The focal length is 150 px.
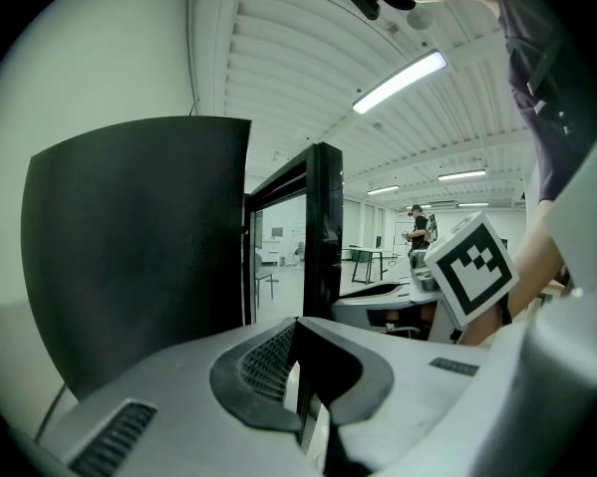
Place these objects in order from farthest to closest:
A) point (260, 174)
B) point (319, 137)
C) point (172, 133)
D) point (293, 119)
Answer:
1. point (260, 174)
2. point (319, 137)
3. point (293, 119)
4. point (172, 133)

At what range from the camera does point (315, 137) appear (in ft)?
8.921

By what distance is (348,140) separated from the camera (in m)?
2.699

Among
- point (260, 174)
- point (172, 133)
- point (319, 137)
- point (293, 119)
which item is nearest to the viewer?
point (172, 133)

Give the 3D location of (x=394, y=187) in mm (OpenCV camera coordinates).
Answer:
(2892, -1558, 4031)

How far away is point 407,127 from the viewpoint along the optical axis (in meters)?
1.953

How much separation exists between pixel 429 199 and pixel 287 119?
5502 millimetres

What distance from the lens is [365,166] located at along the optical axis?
374.9cm

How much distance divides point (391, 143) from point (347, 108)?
133.7 centimetres

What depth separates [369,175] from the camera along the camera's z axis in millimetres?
3970

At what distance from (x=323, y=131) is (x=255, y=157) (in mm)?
1924

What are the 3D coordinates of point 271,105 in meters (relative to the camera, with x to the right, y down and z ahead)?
(-0.403, -2.059, 1.870)

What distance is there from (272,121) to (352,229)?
3.914 m

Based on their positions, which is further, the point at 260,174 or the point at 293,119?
the point at 260,174

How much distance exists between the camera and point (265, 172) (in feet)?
14.134

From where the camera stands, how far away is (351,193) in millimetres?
4876

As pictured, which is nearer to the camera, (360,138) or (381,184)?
(360,138)

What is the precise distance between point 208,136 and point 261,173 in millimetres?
4665

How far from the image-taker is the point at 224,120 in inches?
4.66

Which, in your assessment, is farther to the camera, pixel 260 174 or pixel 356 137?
pixel 260 174

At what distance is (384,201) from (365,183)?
0.954m

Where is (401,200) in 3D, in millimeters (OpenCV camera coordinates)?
(3705, -1393, 4793)

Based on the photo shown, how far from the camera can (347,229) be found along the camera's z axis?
16.362 feet
